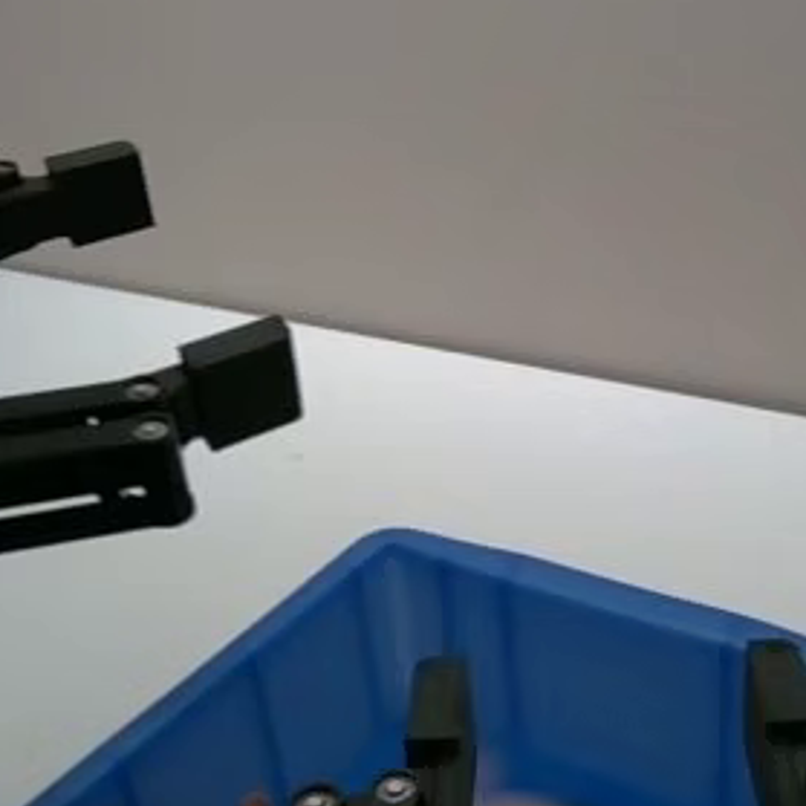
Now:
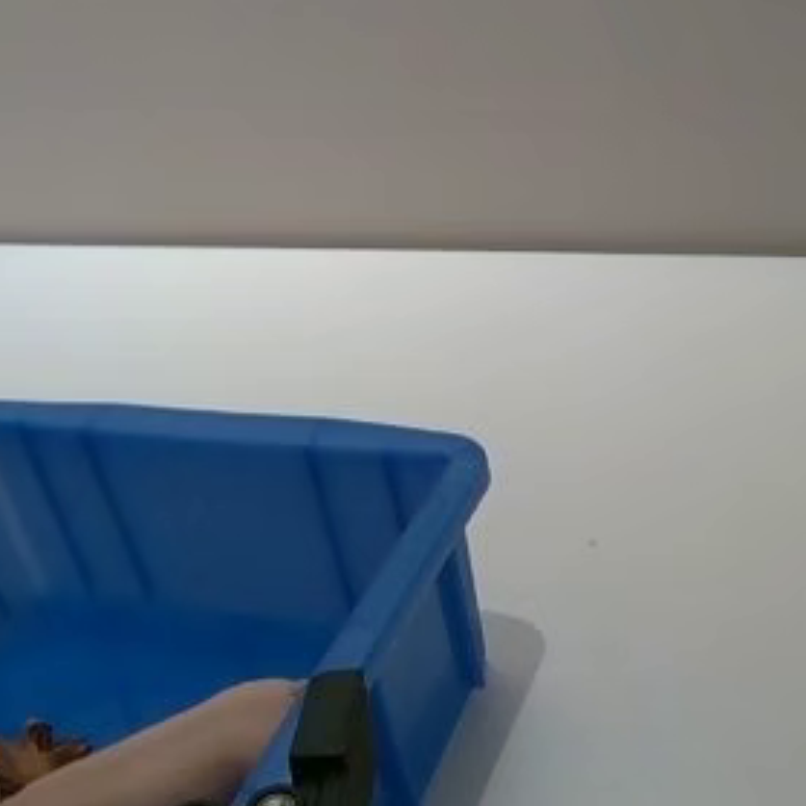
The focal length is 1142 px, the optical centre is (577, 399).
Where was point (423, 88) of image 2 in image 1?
[797, 260]
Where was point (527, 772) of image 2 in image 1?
out of view
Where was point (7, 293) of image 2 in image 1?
[367, 388]
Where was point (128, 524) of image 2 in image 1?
[517, 671]
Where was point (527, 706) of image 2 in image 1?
out of view
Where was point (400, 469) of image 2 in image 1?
out of view
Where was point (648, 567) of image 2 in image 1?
out of view
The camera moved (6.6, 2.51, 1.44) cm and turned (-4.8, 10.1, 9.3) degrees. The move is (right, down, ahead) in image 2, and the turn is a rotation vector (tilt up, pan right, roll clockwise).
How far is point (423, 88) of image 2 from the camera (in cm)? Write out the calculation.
Match in image 1: (797, 260)
Lens distortion: small
With the camera's turn undone = (797, 260) rotated by (4.8, -10.1, -9.3) degrees = (563, 147)
Parallax in x = 563 - 423 = 140 px
Pixels from centre = 563 - 577 = -14 px
Depth = (focal length × move right - pixels from centre × move ahead) / parallax = (1142 × 6.6 - (-14) × 1.44) / 140 = (7537.2 - (-20.16)) / 140 = 7557.36 / 140 = 54.0 cm
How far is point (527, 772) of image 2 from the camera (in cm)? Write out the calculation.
Match in image 1: out of view, so can't triangulate
Depth by eye ≈ 30.0 cm
